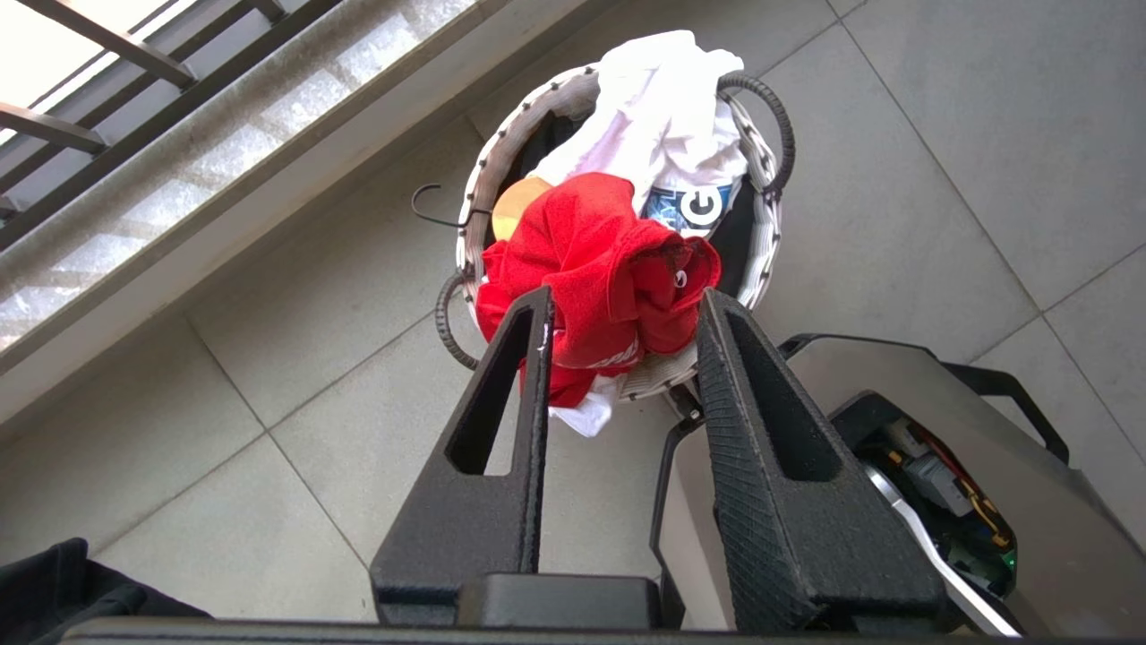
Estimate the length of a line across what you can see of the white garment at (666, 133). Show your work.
Real size ≈ 18.2 cm
Edges: (599, 93), (739, 178)
Size in pixels = √((739 − 599)² + (178 − 93)²) = 164 px
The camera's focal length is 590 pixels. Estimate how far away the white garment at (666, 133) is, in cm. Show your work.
Depth = focal length × real size / size in pixels = 590 × 18.2 / 164 = 65.5 cm
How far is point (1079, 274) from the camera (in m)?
1.03
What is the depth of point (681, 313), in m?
0.58
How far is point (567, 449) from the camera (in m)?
1.08
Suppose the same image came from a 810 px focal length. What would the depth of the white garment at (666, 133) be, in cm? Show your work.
Depth = focal length × real size / size in pixels = 810 × 18.2 / 164 = 89.9 cm
